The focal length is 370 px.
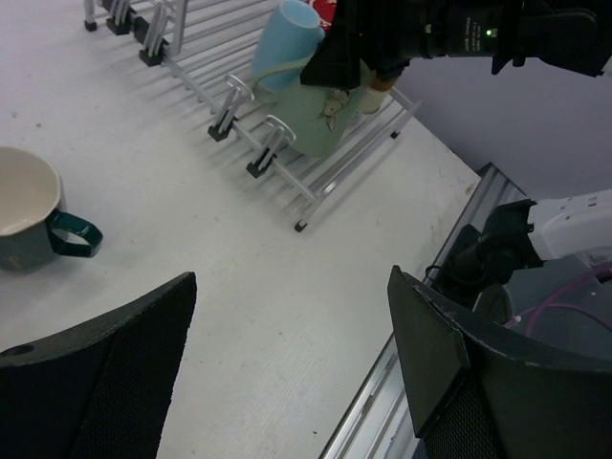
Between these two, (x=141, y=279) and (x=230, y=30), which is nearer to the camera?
(x=141, y=279)

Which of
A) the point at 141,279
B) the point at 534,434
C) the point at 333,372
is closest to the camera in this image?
the point at 534,434

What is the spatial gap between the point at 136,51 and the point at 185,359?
0.444m

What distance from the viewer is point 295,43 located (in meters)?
0.481

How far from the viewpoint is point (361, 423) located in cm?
42.4

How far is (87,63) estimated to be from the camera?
0.498m

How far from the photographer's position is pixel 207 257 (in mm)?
444

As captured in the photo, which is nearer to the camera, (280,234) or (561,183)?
(280,234)

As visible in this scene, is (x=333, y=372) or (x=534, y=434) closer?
(x=534, y=434)

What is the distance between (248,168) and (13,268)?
0.255 metres

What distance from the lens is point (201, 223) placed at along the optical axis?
1.511ft

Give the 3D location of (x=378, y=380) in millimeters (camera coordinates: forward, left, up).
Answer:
(456, -81, -181)

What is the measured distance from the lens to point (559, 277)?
2.246ft

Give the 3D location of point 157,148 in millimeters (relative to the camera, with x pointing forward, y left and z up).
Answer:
(483, 201, 109)

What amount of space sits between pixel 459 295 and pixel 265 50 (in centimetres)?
44.8

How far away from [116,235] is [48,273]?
7.4 centimetres

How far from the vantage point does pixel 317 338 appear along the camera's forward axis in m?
0.454

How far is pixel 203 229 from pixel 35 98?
257 millimetres

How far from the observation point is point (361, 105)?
585 mm

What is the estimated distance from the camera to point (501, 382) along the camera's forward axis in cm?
7.0

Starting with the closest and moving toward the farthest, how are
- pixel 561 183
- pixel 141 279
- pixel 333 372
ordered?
1. pixel 141 279
2. pixel 333 372
3. pixel 561 183

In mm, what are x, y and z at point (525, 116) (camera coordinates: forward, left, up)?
(675, -390, 212)

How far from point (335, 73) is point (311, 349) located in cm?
31.5
